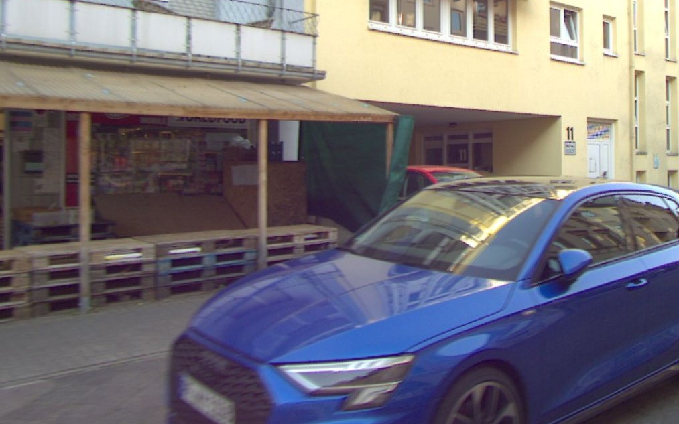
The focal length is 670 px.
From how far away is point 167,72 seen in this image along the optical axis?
10.4m

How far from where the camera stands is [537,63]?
50.8 feet

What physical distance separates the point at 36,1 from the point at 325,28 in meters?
5.02

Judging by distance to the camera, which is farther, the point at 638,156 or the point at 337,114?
the point at 638,156

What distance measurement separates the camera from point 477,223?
509 cm

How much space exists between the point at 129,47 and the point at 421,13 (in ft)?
20.2

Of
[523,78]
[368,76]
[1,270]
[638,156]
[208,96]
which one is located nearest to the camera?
[1,270]

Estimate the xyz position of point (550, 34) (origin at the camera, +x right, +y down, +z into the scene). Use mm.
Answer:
(5199, -4186, 15694)

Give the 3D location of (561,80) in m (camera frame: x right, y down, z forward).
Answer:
(5.56, -3.15, 16.03)

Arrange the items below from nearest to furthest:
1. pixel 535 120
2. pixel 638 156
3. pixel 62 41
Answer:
pixel 62 41, pixel 535 120, pixel 638 156

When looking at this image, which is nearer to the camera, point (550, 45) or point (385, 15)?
point (385, 15)

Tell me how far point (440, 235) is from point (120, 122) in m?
6.99

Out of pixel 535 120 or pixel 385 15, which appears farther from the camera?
pixel 535 120

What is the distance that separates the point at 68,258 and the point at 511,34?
37.2 feet

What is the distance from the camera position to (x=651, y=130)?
60.9ft

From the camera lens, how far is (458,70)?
1395 centimetres

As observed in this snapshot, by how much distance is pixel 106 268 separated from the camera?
7.16 meters

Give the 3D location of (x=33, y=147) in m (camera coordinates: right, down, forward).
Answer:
(-4.23, -0.88, 9.64)

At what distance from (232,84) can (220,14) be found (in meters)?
1.41

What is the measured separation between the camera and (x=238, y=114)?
780 cm

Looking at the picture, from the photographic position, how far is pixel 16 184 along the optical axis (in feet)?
31.5

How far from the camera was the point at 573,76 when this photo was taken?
1633 centimetres

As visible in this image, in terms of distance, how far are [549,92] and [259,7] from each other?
26.3ft
